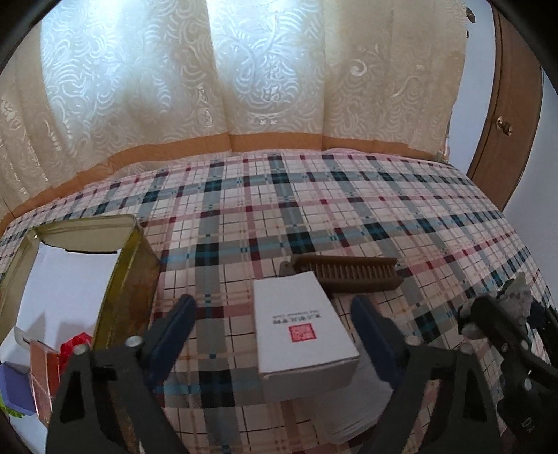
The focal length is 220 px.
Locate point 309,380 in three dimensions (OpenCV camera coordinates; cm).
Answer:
(1.5, 5.6, 7.1)

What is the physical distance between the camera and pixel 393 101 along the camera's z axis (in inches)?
10.33

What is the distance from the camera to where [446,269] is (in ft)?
0.549

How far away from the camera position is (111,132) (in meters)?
0.236

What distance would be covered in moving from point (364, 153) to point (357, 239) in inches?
8.59

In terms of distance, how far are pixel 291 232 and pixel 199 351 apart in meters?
0.129

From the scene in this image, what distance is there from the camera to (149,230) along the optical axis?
0.197 metres

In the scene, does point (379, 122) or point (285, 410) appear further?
point (379, 122)

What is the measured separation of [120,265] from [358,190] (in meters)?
0.264

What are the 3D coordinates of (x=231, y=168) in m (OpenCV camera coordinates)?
(-0.056, -0.097, 0.278)

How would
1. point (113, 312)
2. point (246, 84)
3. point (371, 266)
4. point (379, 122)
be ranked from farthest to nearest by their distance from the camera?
point (379, 122), point (246, 84), point (371, 266), point (113, 312)

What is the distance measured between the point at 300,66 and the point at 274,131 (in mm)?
110

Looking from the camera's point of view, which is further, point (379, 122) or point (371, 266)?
point (379, 122)

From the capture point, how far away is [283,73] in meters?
0.220

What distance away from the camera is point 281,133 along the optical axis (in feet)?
0.980

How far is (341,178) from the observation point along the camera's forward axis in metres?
0.269

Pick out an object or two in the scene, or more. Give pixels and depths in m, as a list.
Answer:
- bed [349,210]: 0.224 m
- box [302,330]: 0.089 m

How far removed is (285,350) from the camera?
0.258 ft
